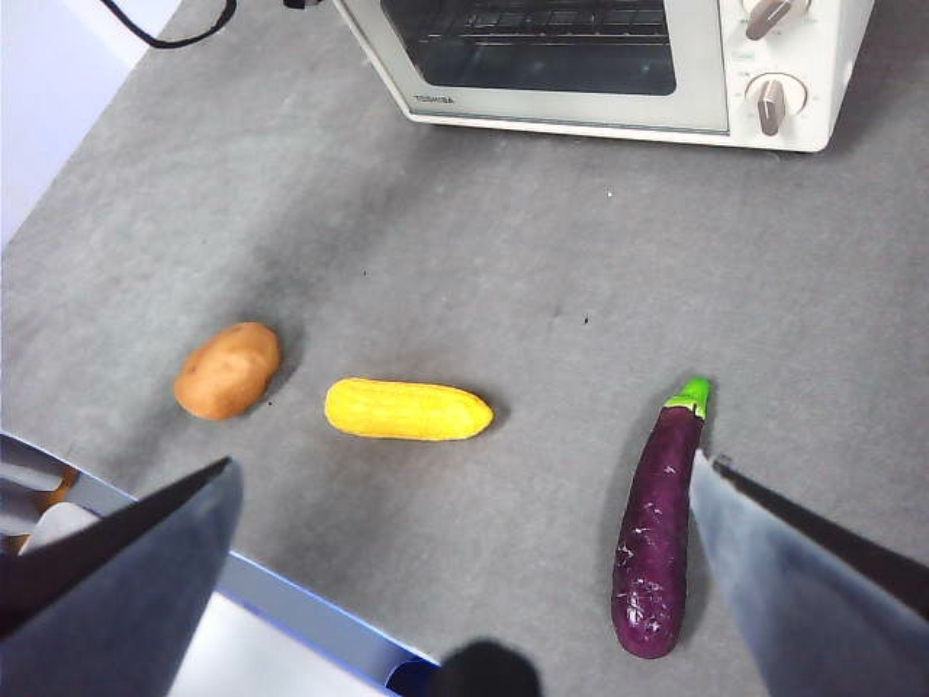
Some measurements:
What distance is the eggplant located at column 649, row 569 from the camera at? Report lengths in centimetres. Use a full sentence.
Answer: Measured from the camera, the eggplant located at column 649, row 569 is 36.0 centimetres away.
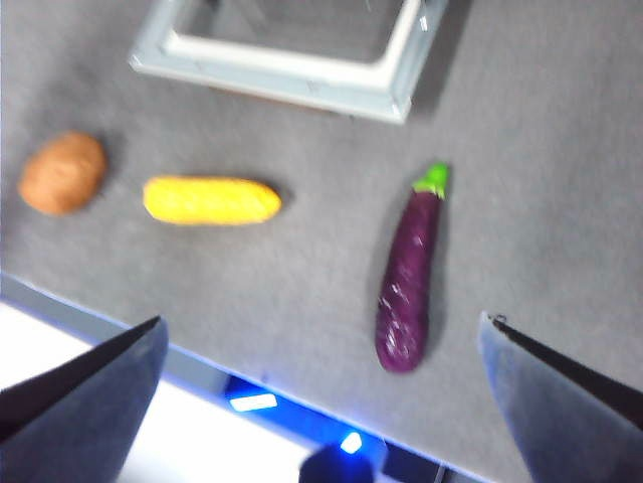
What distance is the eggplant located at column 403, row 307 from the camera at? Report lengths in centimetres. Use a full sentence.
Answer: Measured from the camera, the eggplant located at column 403, row 307 is 33.3 centimetres away.
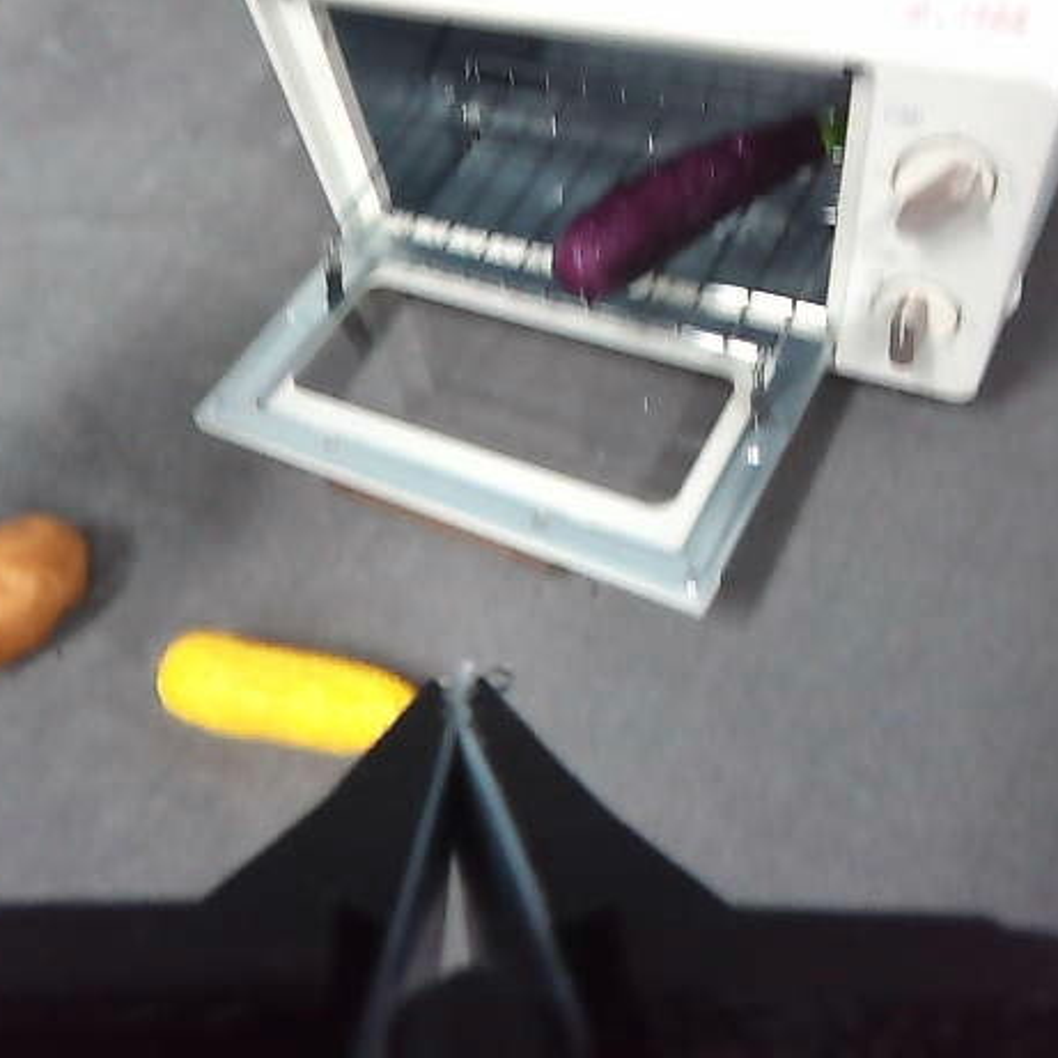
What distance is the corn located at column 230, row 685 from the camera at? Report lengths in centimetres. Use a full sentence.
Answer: Measured from the camera, the corn located at column 230, row 685 is 46.4 centimetres away.
